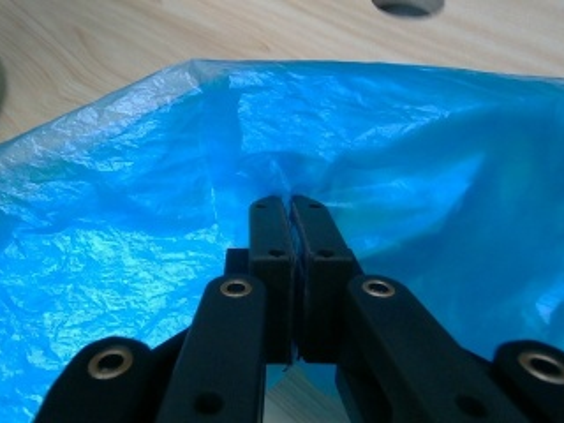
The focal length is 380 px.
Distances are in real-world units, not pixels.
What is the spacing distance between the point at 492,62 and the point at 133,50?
22.1 cm

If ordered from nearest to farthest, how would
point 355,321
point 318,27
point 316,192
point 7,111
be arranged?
point 355,321 < point 316,192 < point 7,111 < point 318,27

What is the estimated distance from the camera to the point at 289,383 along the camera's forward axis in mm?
142

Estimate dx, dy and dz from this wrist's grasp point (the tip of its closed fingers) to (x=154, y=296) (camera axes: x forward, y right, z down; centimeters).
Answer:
(3.1, -4.7, 2.7)

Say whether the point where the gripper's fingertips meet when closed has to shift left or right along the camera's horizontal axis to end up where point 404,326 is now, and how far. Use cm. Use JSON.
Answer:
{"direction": "right", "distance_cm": 2.1}

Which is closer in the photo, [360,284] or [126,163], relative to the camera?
[360,284]

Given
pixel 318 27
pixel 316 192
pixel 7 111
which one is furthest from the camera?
pixel 318 27

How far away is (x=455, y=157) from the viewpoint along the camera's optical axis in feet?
0.552

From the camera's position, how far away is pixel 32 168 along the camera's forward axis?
17.2 cm

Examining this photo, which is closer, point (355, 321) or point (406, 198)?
point (355, 321)

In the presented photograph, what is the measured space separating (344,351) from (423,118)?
12.1 centimetres

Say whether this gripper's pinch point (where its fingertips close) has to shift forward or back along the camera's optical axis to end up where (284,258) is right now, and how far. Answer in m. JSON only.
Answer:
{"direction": "back", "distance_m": 0.032}

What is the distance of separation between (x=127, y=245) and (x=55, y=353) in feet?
0.159

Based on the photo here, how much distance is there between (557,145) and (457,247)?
65 mm

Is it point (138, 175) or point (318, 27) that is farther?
point (318, 27)

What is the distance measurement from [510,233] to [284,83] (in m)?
0.113

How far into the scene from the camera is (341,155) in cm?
16.3

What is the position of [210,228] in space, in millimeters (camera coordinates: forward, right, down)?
(160, -30, 7)

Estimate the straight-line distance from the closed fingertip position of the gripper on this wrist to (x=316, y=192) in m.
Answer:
0.046

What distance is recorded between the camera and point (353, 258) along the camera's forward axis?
0.261ft

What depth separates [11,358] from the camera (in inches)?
5.03

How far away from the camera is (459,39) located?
249 mm

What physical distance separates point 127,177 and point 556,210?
7.16 inches

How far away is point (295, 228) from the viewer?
0.104 metres

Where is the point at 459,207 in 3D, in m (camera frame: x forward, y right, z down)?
(0.161, 0.070, -0.002)

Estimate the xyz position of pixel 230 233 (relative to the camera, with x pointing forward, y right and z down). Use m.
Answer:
(0.155, -0.021, 0.009)

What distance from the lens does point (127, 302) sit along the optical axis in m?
0.143
